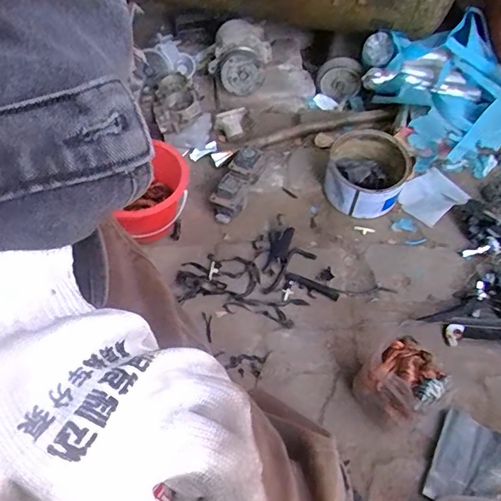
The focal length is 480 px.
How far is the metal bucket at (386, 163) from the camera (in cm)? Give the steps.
Edges: (368, 129), (368, 219)
Real size ~ 18.0 cm
Size in pixels = 219 - 129 = 90 px
Depth = focal length * real size / size in pixels = 480 * 18.0 / 90 = 96.0 cm
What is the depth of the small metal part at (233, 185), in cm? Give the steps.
Edges: (258, 148), (216, 220)
Real size ~ 16.6 cm
Size in pixels = sqrt((258 - 216)**2 + (220 - 148)**2) = 83 px
Depth = focal length * real size / size in pixels = 480 * 16.6 / 83 = 96.0 cm
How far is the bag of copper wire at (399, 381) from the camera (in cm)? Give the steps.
Edges: (362, 409), (433, 357)
Real size ~ 12.7 cm
Size in pixels = sqrt((433 - 362)**2 + (409 - 357)**2) = 88 px
Depth = focal length * real size / size in pixels = 480 * 12.7 / 88 = 69.3 cm
